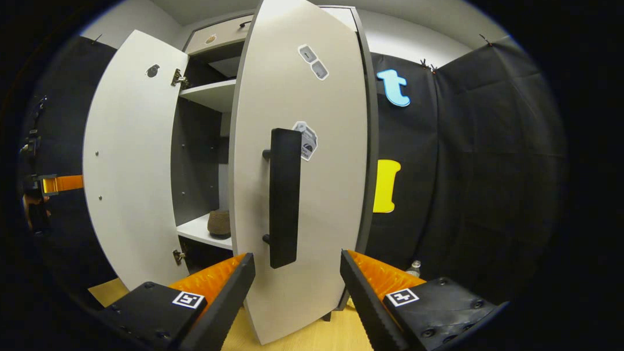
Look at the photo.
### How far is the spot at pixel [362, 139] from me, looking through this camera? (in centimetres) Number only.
32.2

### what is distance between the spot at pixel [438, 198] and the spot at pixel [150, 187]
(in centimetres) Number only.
126.0

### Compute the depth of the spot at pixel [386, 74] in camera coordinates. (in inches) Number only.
33.4

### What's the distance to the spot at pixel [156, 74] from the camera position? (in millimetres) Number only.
262

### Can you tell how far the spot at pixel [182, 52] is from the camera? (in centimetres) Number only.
31.6

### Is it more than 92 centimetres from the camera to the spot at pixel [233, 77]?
nope

